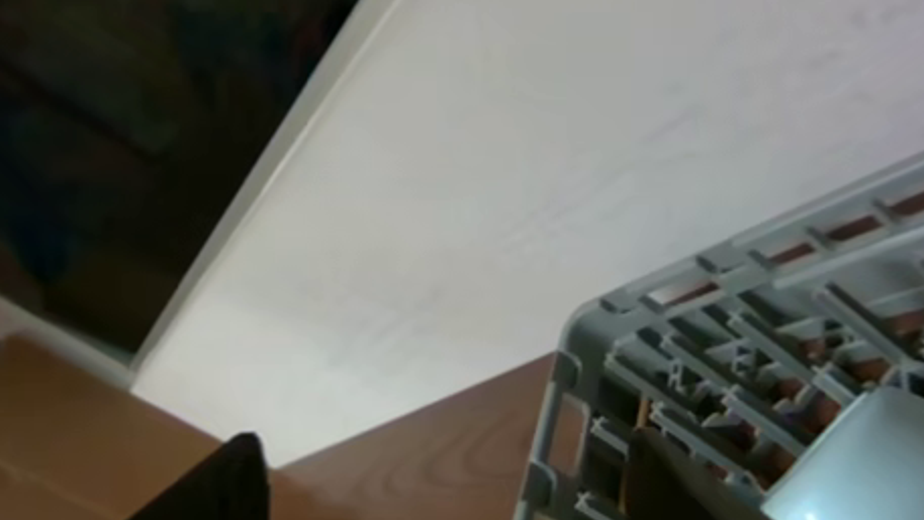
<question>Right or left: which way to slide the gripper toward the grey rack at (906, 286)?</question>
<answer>Right</answer>
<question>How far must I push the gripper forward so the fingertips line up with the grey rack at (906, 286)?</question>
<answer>26.7 cm</answer>
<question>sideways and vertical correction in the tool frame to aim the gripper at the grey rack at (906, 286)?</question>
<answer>Right: 27.8 cm / down: 11.0 cm</answer>
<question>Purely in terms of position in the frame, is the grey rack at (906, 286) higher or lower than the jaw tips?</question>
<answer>Higher</answer>
